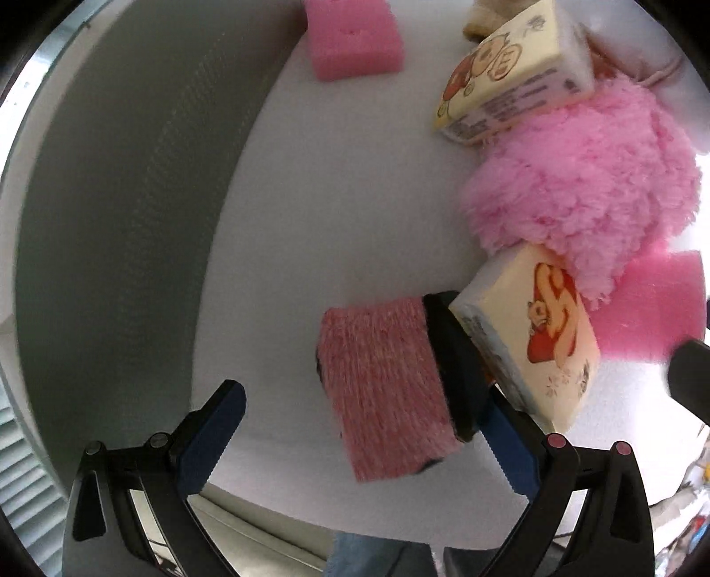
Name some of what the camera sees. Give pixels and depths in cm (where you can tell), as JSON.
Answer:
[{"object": "grey box wall", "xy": [124, 187]}, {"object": "fluffy pink plush", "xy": [581, 182]}, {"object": "cream tissue pack", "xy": [532, 341], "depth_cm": 7.0}]

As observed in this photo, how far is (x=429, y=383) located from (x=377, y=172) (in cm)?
8.5

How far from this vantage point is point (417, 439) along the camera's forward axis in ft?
0.254

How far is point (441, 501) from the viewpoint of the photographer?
4.41 inches

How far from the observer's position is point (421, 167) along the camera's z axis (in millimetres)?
103

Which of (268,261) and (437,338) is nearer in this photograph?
(437,338)

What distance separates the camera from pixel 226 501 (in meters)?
0.128

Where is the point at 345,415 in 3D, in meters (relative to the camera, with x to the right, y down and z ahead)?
(-0.004, 0.035, 0.081)

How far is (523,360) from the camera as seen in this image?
7.0 cm

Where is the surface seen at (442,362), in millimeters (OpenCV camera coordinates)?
(27, 19, 81)

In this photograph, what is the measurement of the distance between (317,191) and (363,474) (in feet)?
0.361

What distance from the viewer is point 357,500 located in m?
0.117

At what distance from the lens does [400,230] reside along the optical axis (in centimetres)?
10.6

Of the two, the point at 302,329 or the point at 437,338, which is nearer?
the point at 437,338

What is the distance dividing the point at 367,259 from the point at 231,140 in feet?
0.279

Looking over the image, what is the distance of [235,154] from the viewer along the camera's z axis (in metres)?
0.108

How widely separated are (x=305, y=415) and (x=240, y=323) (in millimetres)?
51
